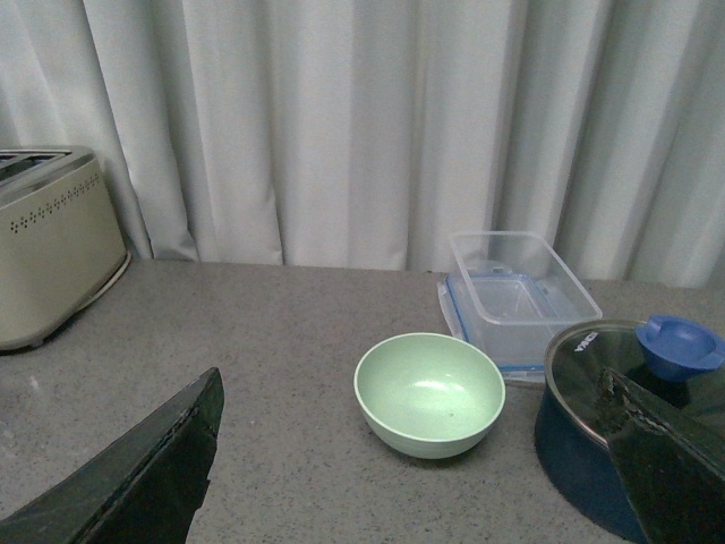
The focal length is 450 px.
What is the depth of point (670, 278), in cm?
66.3
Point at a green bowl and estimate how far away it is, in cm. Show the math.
Position in the image: (429, 392)
Edge pixels: (380, 344), (478, 442)
Apparent size = √((478 - 380)² + (442 - 344)²) = 139 px
True size ≈ 13.0 cm
Depth = focal length · true size / apparent size = 450 · 13.0 / 139 = 42.1 cm
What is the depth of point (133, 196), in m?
0.652
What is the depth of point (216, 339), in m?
0.544
